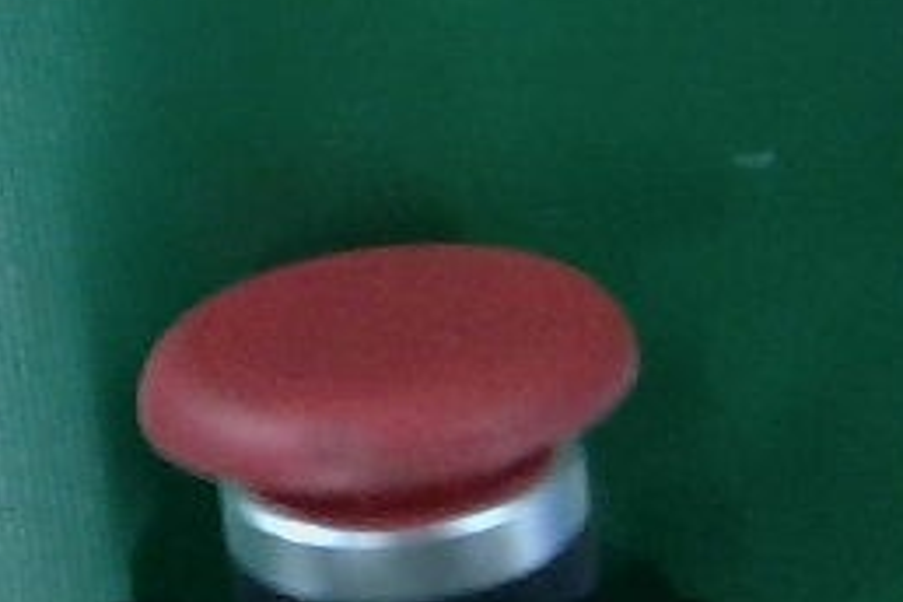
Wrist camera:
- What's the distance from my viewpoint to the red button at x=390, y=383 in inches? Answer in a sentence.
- In this image, the depth of the red button at x=390, y=383 is roughly 5.0 inches.
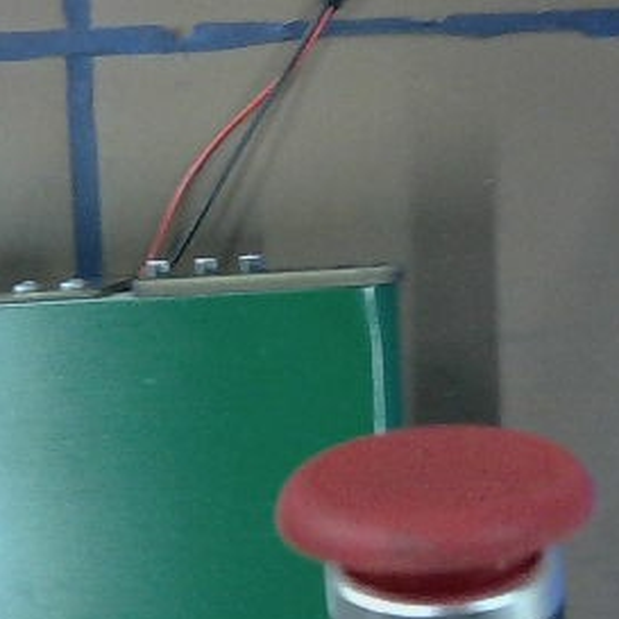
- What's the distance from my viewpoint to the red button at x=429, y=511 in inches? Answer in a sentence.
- In this image, the depth of the red button at x=429, y=511 is roughly 5.1 inches.
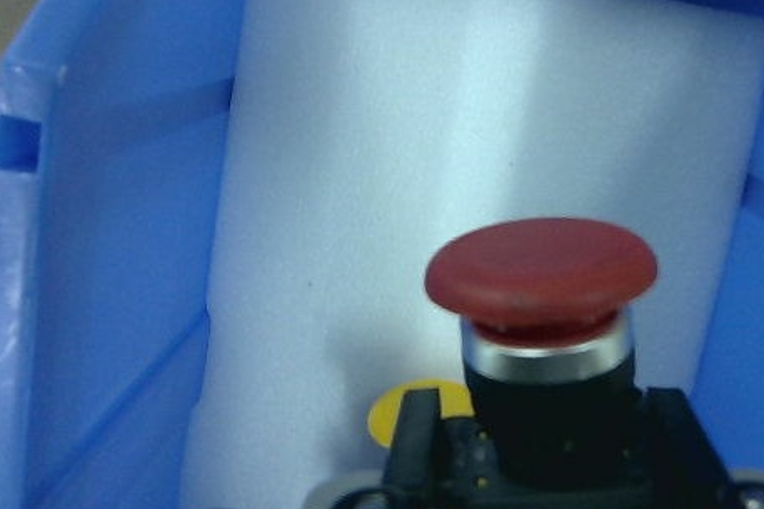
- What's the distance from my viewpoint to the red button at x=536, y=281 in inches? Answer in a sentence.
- In this image, the depth of the red button at x=536, y=281 is roughly 5.1 inches.
